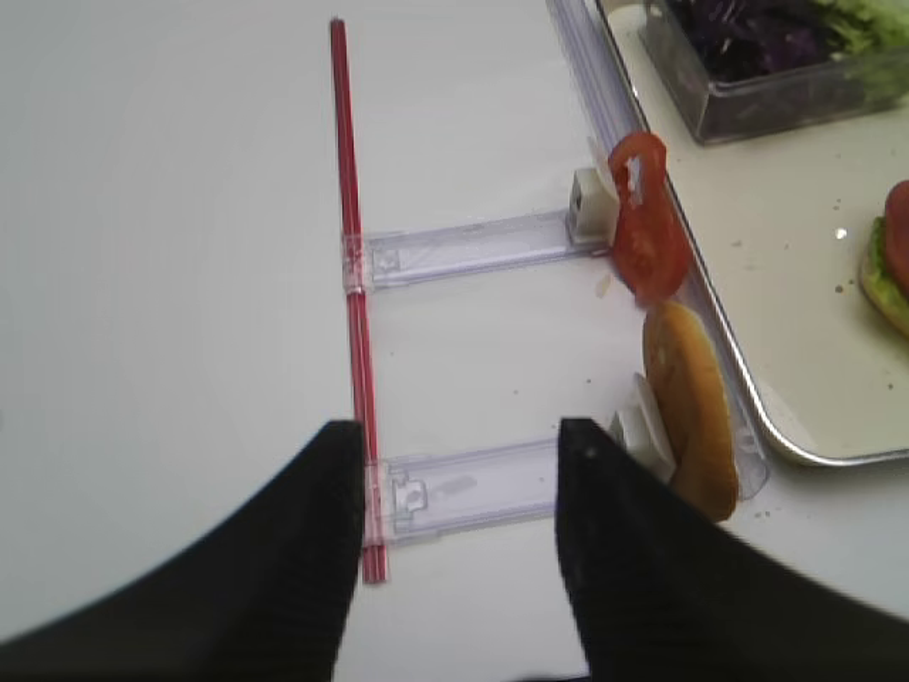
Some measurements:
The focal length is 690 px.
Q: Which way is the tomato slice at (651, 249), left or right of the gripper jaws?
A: right
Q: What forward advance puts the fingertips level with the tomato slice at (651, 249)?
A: roughly 0.250m
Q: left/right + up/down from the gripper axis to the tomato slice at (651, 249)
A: 0.105m to the right; 0.035m down
